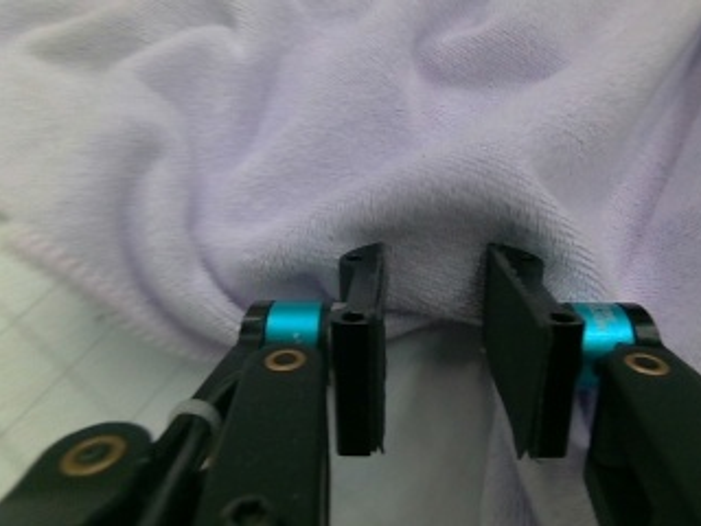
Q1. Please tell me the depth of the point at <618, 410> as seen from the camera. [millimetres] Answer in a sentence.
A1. The point at <618, 410> sits 64 millimetres from the camera.

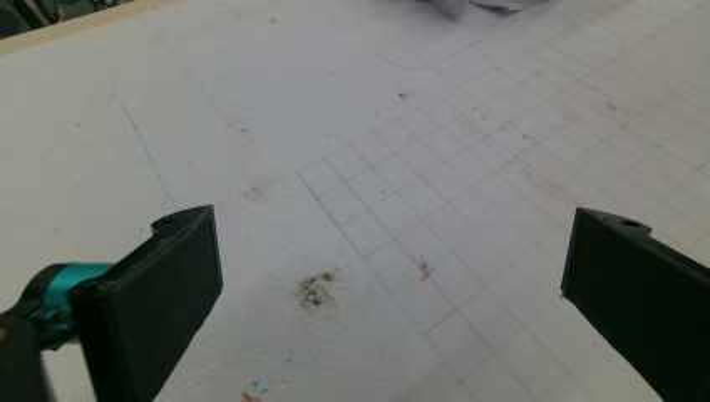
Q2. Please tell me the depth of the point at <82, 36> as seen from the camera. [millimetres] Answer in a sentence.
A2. The point at <82, 36> sits 325 millimetres from the camera.

